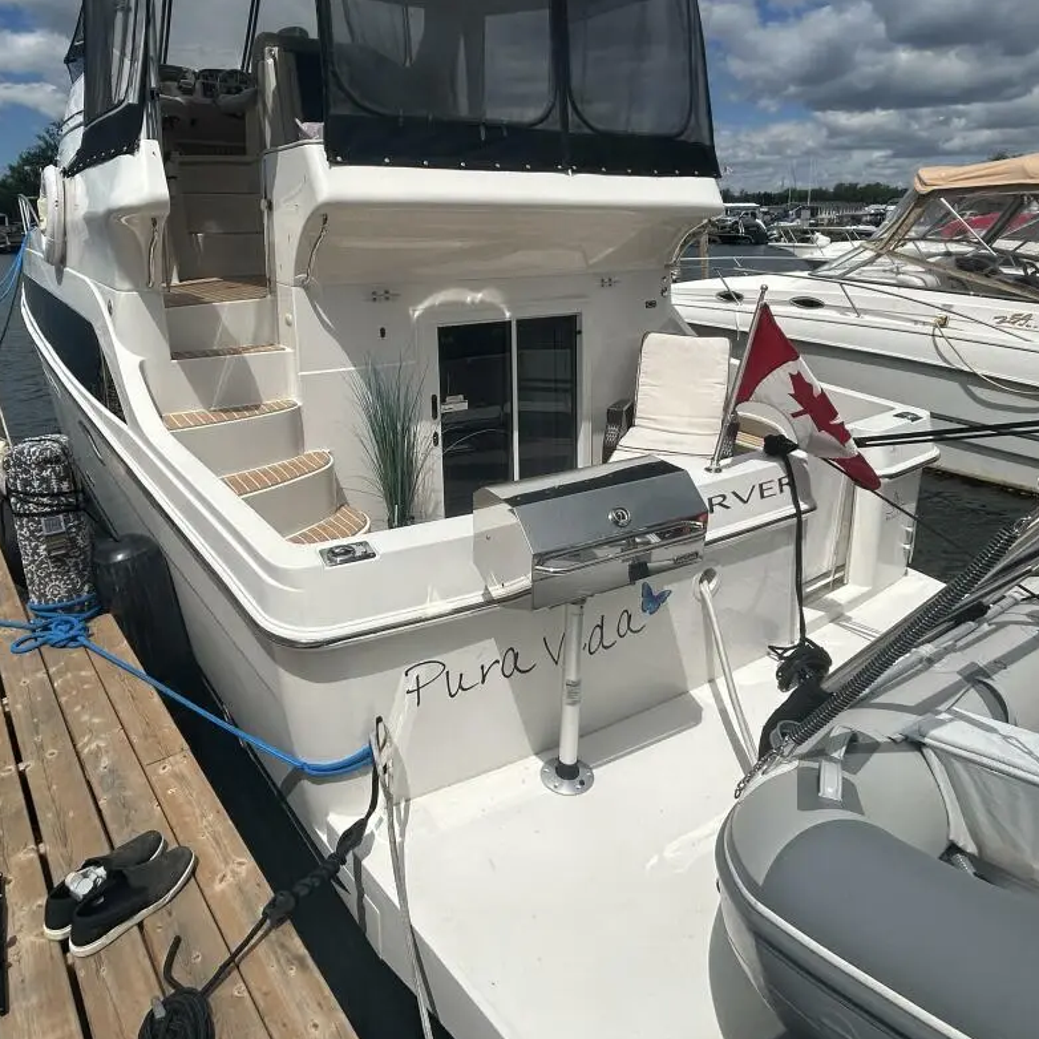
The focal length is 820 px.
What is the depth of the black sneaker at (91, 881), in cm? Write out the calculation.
Opposite edges: (44, 930), (157, 830)
True size across the view ≈ 41.3 cm
Size in the image = √((157 − 44)² + (930 − 830)²) = 151 px
Depth = focal length × true size / size in the image = 820 × 41.3 / 151 = 224.3 cm
